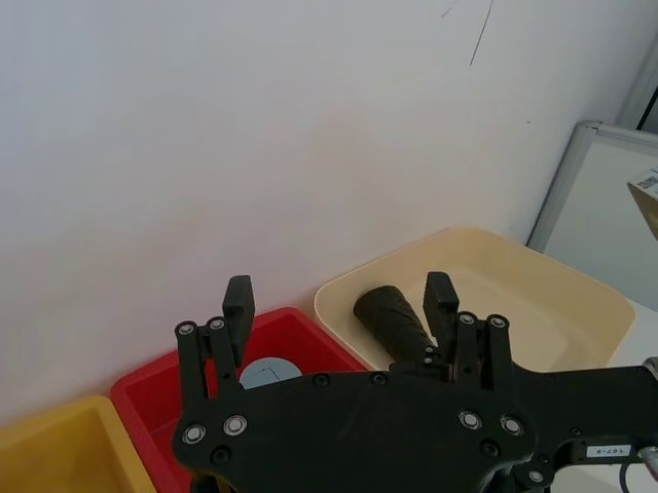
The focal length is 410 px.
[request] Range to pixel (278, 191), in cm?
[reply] 35.5 centimetres.
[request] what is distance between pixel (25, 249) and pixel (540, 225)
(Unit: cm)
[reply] 87.2 centimetres.
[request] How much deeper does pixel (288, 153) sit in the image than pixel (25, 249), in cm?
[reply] 10.1 centimetres.
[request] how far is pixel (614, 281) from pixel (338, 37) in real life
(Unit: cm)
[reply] 73.8 centimetres.
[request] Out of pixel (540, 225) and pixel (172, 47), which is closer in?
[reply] Pixel (172, 47).
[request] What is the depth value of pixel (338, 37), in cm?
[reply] 32.3 centimetres.
